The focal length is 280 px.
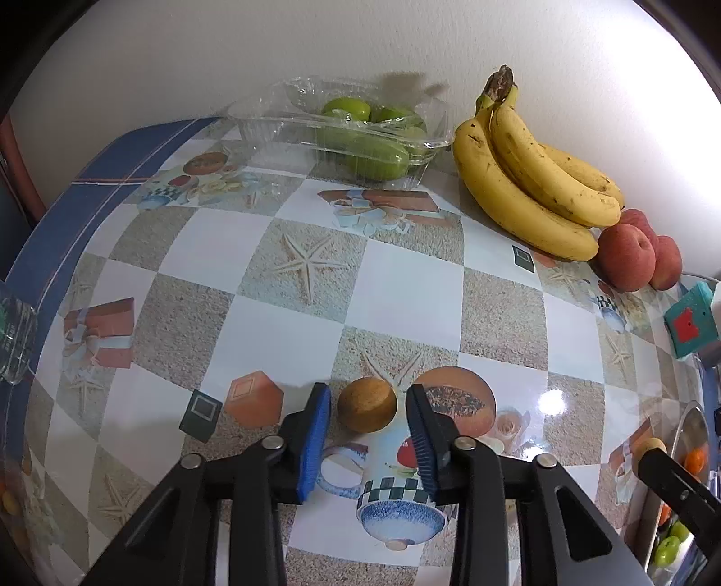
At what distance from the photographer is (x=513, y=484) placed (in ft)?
0.20

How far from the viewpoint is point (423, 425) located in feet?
0.28

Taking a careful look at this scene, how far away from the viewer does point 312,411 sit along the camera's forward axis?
0.09 m

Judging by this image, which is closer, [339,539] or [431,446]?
[431,446]

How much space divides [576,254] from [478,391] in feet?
0.53

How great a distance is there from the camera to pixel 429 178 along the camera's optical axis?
8.98 inches

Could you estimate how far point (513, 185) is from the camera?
0.18 metres

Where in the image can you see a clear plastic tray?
(342, 131)

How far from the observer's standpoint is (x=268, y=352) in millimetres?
139

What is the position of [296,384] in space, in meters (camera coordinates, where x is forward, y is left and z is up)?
(0.134, 0.034, -0.034)

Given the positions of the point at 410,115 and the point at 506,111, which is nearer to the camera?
the point at 506,111

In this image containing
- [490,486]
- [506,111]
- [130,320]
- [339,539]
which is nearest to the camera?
[490,486]

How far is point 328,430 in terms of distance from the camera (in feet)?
0.41

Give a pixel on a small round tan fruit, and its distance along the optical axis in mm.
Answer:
[367, 404], 113 mm

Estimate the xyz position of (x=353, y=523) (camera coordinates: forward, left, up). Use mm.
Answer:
(106, 6, -99)

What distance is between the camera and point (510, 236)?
0.661 ft

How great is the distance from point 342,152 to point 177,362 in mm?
185

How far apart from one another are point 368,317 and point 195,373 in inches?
4.01

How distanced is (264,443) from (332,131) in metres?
0.20
